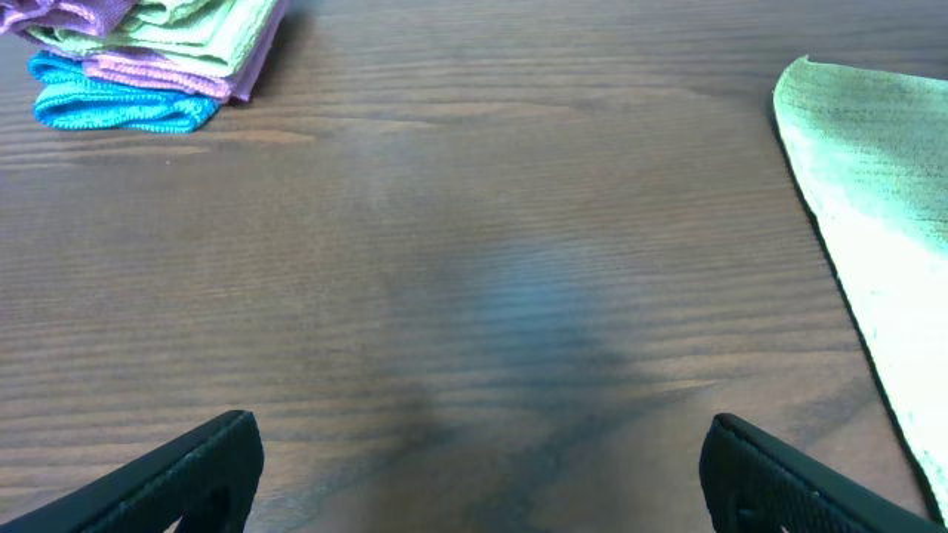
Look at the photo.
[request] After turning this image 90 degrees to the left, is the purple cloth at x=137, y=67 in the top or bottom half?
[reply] bottom
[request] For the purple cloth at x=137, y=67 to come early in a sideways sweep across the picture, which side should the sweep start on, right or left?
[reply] left
